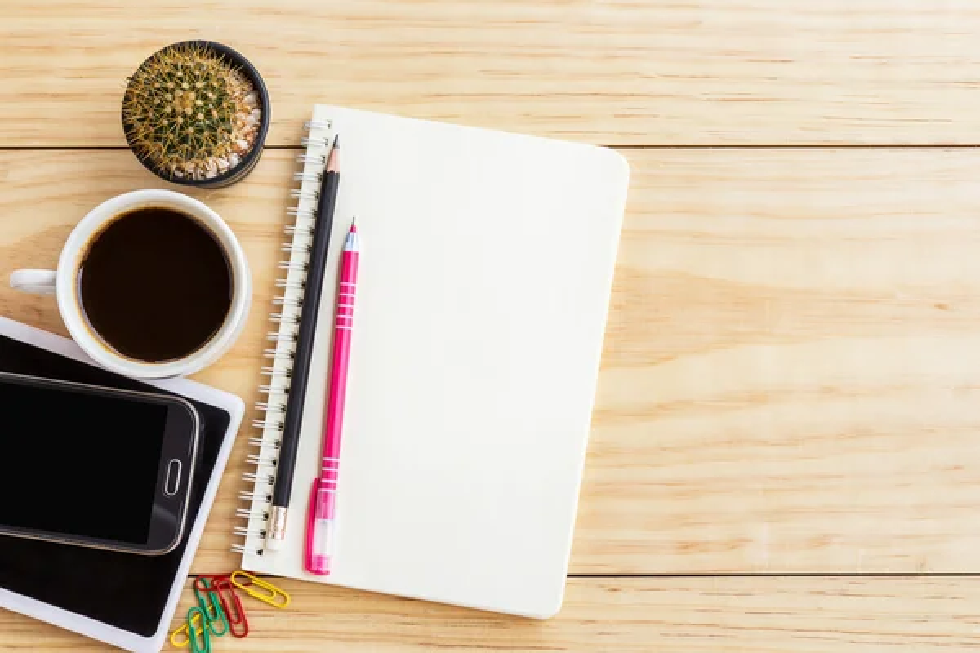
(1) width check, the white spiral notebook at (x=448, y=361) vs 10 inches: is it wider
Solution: No
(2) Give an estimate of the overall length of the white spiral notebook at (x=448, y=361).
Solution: ~8.3 inches
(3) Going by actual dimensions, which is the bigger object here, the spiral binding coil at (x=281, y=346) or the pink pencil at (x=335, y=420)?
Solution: The spiral binding coil
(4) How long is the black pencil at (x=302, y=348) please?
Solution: ~7.2 inches
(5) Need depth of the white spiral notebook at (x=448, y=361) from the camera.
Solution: ~26.6 inches
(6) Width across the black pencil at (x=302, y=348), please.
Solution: ~0.3 inches
